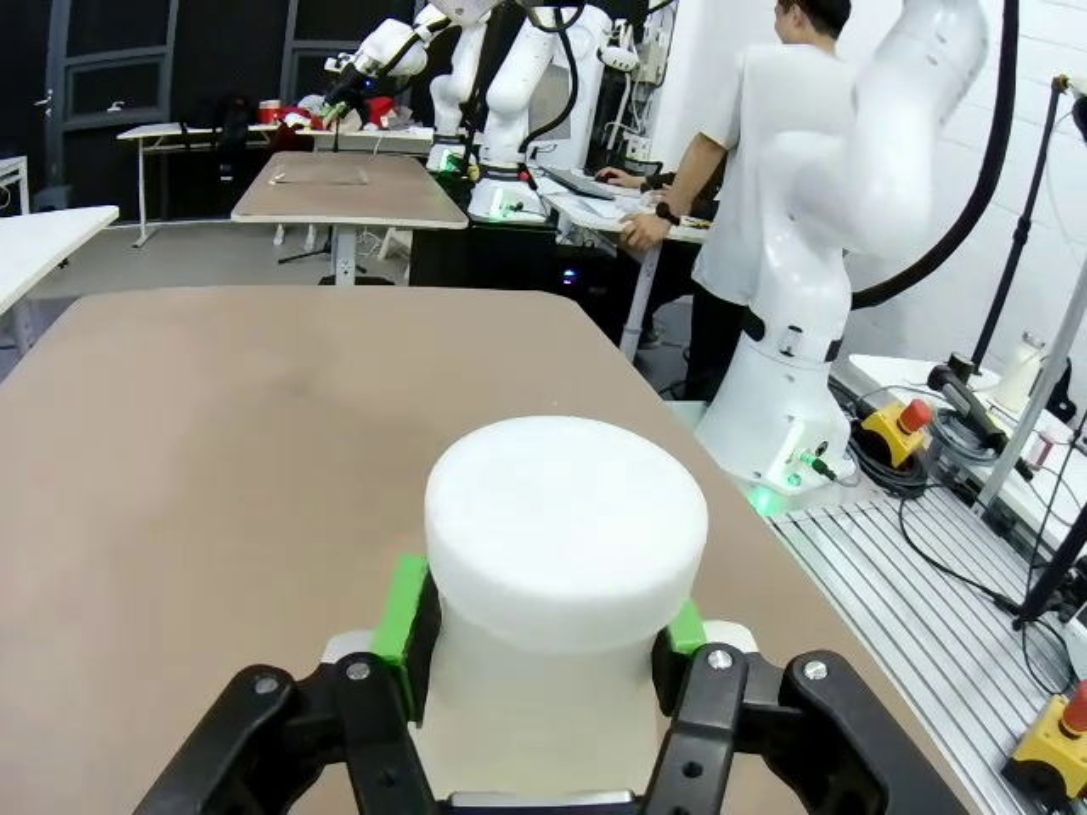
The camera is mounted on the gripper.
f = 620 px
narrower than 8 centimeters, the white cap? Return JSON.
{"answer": true}
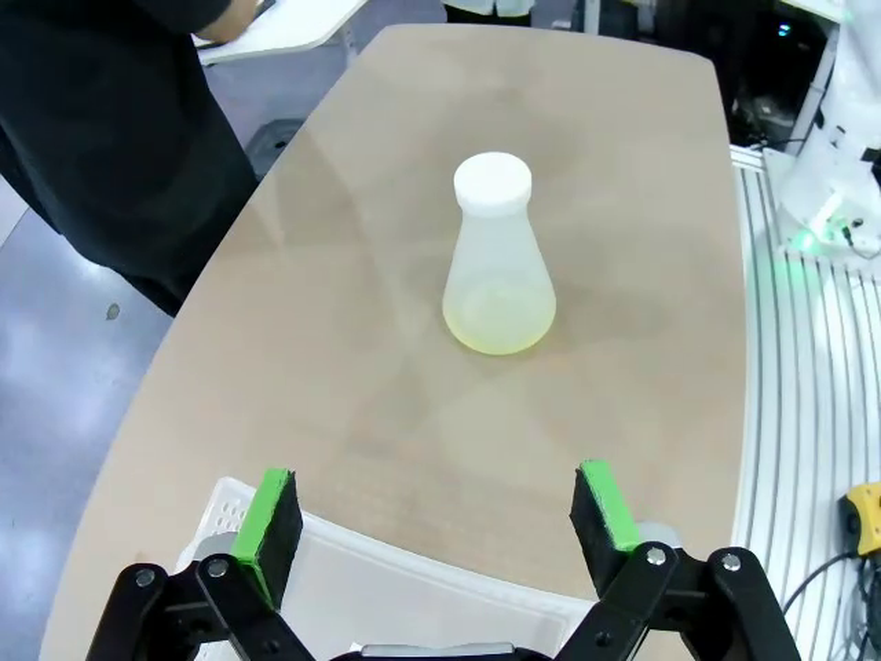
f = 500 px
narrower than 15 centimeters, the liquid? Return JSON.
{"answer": true}
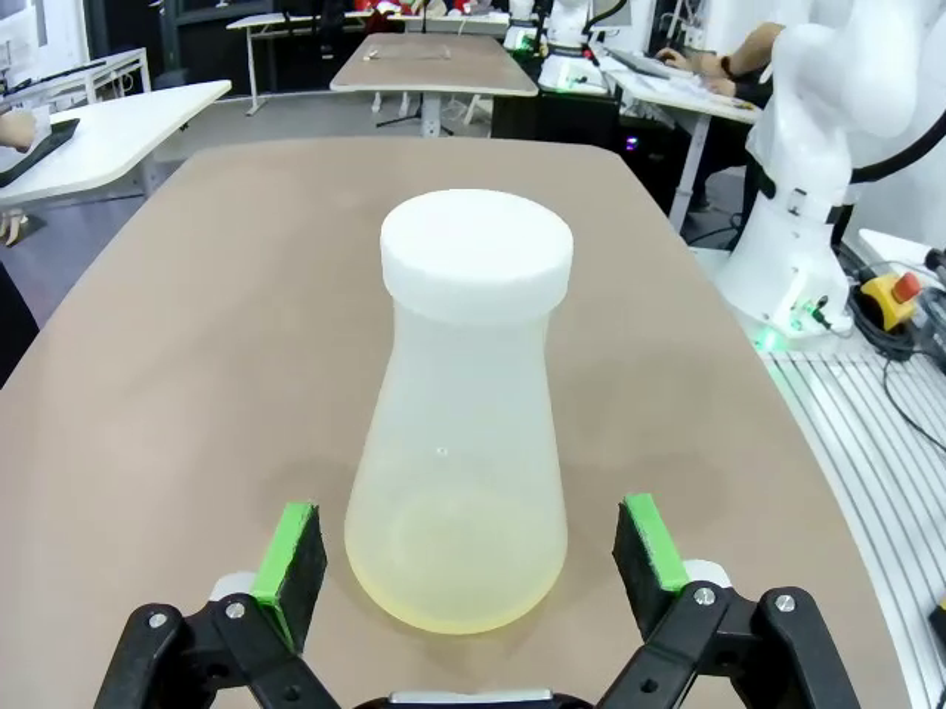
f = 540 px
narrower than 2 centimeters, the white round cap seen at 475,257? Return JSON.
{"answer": false}
